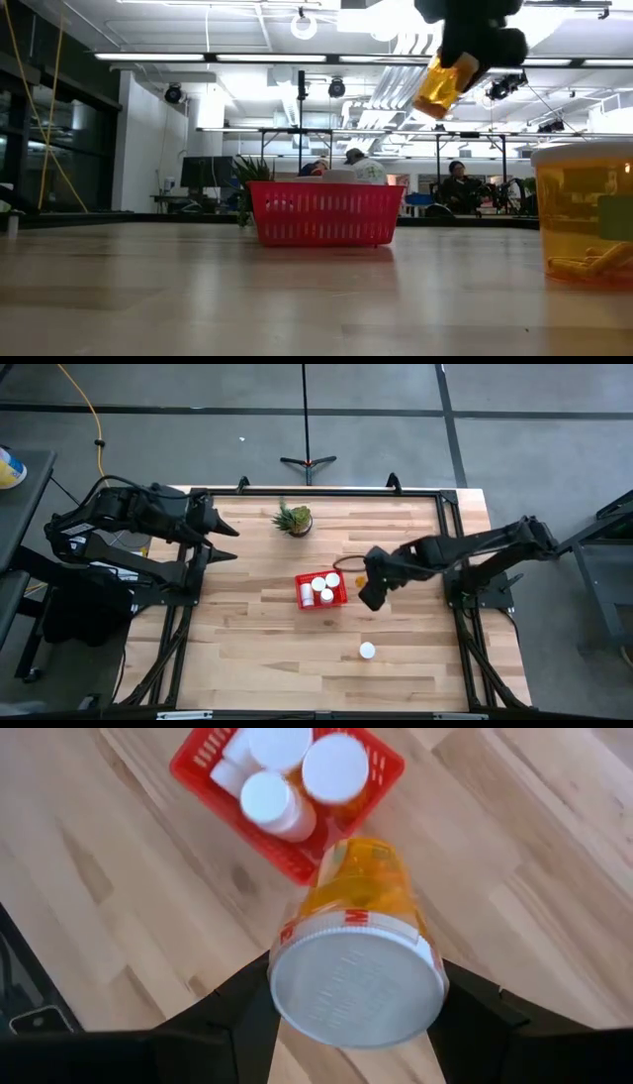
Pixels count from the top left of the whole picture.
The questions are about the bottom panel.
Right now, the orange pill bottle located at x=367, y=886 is 0.031 m from the gripper tips.
